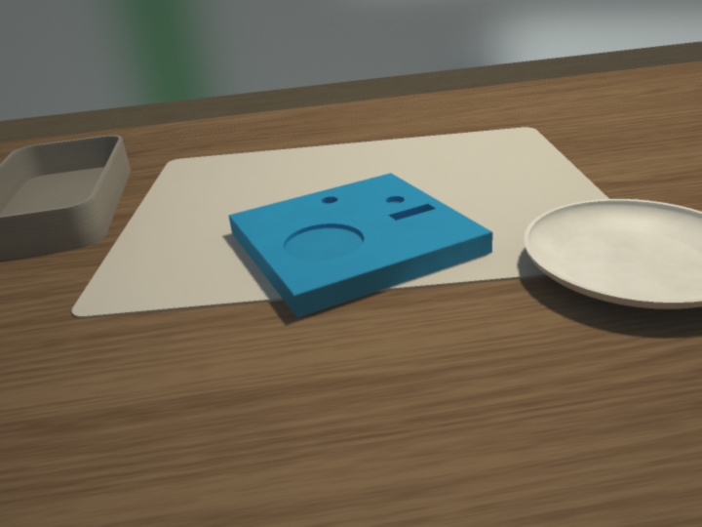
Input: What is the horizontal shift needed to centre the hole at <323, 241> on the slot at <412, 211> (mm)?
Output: 72
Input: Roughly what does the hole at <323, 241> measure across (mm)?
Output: 54
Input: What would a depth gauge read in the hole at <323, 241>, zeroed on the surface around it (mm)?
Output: 3
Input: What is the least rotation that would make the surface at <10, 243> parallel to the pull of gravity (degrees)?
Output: 0
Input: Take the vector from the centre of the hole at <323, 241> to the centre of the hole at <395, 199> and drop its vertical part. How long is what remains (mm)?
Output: 79
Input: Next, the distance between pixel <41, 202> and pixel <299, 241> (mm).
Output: 283
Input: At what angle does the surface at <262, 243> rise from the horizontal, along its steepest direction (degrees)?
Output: 0
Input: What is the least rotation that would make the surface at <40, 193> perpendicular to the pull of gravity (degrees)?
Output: 0
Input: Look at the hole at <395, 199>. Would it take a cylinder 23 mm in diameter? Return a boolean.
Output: false
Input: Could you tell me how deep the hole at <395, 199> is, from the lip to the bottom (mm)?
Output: 4
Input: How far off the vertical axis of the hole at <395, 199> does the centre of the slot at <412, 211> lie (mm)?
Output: 26
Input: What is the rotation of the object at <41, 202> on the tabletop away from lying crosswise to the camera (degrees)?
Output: 79
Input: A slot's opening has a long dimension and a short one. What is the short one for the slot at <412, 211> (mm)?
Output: 11
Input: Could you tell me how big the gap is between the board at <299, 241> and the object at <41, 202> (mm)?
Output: 105
